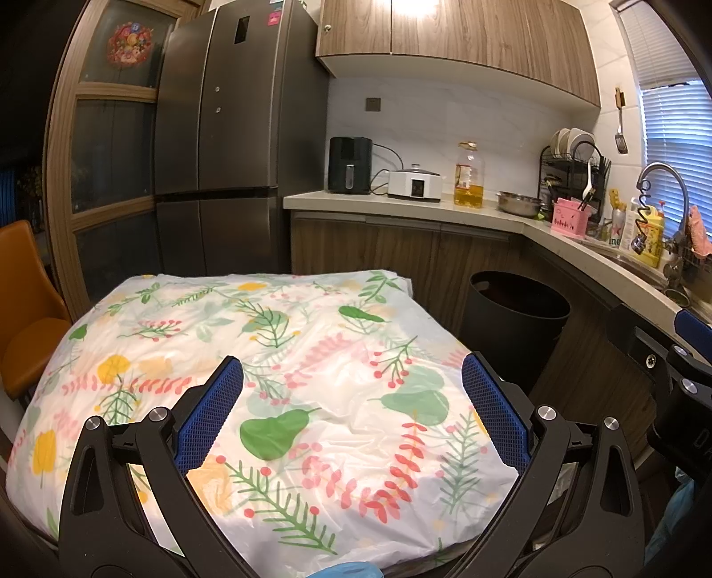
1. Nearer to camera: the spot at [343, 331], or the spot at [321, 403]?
the spot at [321, 403]
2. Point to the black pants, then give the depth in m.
I can't find the black pants in this picture.
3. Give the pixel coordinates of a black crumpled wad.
I can't tell, because I don't see any black crumpled wad.
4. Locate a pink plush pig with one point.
I can't tell, because I don't see any pink plush pig.
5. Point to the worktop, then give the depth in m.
[276, 356], 0.370 metres
